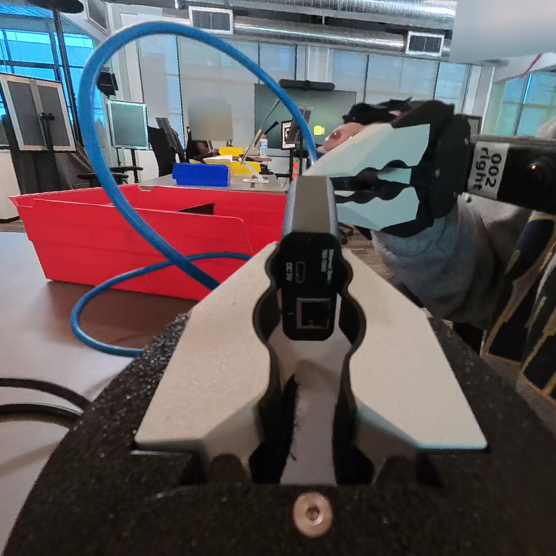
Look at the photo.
From the camera's point of view, is the spot at (527, 150) or the spot at (366, 418) farther away? Reply in plain English. That would be the spot at (527, 150).
From the camera's point of view, is the spot at (341, 288) or the spot at (100, 210) farther away? Reply in plain English. That would be the spot at (100, 210).
From the camera's point of view, is the spot at (288, 460) or the spot at (248, 227) farther away? Reply in plain English. That would be the spot at (248, 227).
Need depth of the spot at (180, 534) from the camera. A rough figure will do. Reply in plain English. Close to 5 cm.
Tell me how far it is between the spot at (288, 460) and the spot at (248, 227). A rough figure will do. Reply in plain English. ~41 cm
